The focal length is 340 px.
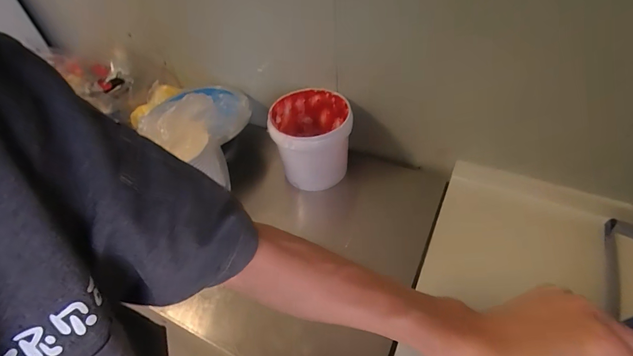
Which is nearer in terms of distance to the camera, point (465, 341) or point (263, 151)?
point (465, 341)

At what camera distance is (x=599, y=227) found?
738 millimetres

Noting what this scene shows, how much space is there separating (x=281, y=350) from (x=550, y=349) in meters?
0.501

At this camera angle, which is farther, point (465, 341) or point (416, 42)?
point (416, 42)

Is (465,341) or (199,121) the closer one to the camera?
(465,341)

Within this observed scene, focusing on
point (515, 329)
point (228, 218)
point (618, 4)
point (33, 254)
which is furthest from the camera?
point (618, 4)

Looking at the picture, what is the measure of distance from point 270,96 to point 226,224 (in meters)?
0.795

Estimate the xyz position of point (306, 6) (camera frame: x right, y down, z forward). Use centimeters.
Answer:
(-1.8, -29.3, 57.7)

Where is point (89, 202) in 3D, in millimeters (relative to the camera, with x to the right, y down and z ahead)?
(-136, 15, 203)

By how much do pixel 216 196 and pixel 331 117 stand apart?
0.639 m

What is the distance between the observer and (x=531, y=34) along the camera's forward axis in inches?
21.16

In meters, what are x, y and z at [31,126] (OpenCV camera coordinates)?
(-0.156, -0.028, 0.186)

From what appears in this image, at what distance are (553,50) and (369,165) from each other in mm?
528

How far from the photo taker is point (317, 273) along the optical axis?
302 mm

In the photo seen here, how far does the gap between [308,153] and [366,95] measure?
0.813ft

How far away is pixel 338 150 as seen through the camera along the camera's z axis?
785 mm

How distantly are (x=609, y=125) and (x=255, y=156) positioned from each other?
2.769 feet

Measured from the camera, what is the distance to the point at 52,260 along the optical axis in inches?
7.04

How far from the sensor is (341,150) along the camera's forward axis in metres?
0.798

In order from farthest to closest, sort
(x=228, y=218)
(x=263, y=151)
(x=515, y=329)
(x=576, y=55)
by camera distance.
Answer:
(x=263, y=151) → (x=576, y=55) → (x=228, y=218) → (x=515, y=329)

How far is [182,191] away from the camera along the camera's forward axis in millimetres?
271

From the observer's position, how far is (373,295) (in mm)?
286

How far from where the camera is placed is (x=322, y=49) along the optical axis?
2.410 feet
